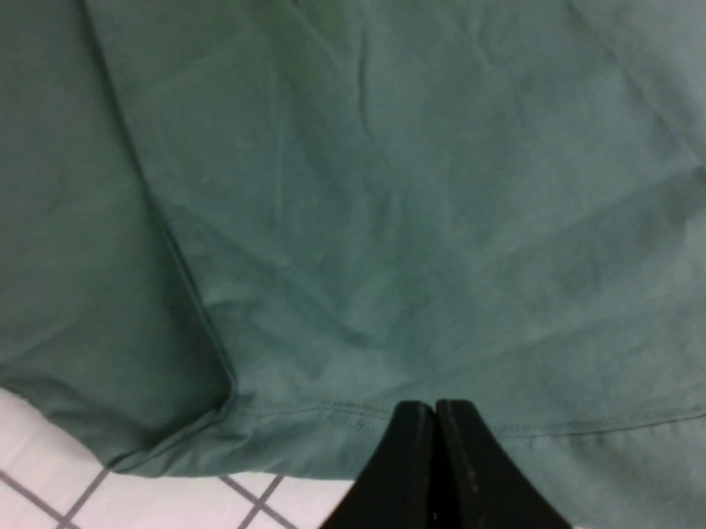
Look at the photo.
Seen from the camera, the surface at (262, 137) lies at a depth of 262 mm.
The surface at (509, 448) is at a depth of 246 mm.
Taking depth into account, the surface at (401, 277) and the surface at (74, 355) are 119 mm apart.
The distance from the camera to the surface at (401, 277) is 255 mm.
From where the picture was taken, the surface at (512, 164) is about 268 mm away.
